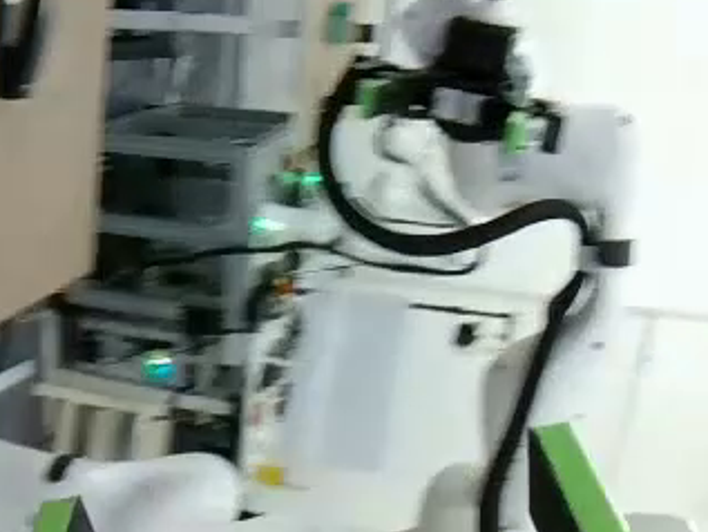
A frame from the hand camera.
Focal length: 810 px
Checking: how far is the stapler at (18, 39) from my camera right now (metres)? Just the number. 0.72
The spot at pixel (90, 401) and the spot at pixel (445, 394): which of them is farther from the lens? spot at pixel (445, 394)
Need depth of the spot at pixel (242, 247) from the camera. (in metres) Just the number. 2.45
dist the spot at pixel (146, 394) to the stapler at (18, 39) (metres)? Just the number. 2.18
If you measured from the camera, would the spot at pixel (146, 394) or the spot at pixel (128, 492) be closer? spot at pixel (128, 492)
